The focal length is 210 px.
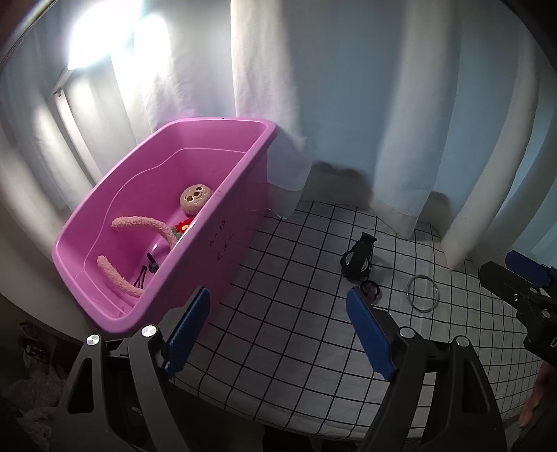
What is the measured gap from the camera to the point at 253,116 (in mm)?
317

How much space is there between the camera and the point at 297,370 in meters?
0.259

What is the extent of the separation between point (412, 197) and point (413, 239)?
4.58 inches

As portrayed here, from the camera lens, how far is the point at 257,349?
11.03 inches

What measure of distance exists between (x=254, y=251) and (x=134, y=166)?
0.279 meters

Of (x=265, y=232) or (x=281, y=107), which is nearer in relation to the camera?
(x=281, y=107)

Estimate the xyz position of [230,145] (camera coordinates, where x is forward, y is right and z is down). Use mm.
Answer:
(363, -88, -160)

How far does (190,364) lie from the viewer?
26.4 cm

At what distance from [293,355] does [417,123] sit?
0.368 meters

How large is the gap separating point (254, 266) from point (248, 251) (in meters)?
0.033

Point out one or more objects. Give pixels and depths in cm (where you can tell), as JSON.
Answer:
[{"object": "fuzzy pink headband", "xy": [139, 223], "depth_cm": 32.0}, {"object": "dark hair tie", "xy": [370, 289]}, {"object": "black watch", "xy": [359, 261], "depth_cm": 30.4}, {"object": "pink plastic bin", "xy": [223, 250], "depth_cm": 26.9}]

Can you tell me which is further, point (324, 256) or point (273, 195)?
point (273, 195)

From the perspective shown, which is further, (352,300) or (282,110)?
(282,110)

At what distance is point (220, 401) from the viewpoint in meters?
0.230

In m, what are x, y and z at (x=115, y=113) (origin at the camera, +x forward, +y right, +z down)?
(0.372, -0.432, -0.315)

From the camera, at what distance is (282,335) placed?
292mm

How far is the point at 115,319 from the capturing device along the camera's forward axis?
12.9cm

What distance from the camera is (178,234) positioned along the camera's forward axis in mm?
356
